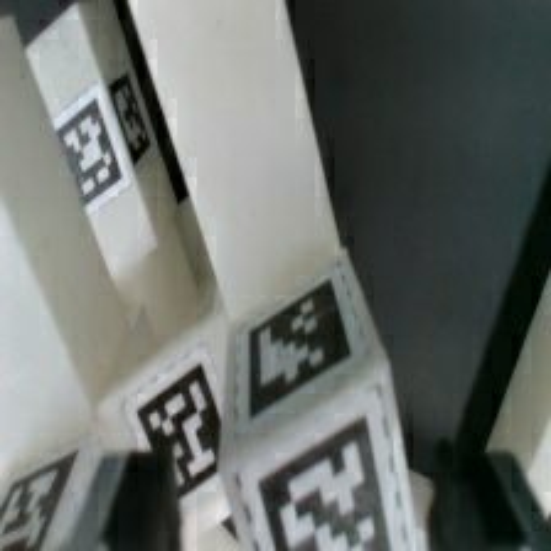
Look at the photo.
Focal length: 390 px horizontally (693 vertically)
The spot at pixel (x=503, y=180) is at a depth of 20 cm.
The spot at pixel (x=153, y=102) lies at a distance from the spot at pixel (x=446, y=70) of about 14 cm.
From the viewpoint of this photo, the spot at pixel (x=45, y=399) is 11 cm away.
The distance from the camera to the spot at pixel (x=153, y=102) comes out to 18 cm.
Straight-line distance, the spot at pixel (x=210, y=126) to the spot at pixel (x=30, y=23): 14 cm.
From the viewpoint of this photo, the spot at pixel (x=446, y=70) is 18 cm away.
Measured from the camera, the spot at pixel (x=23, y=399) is 11 cm away.
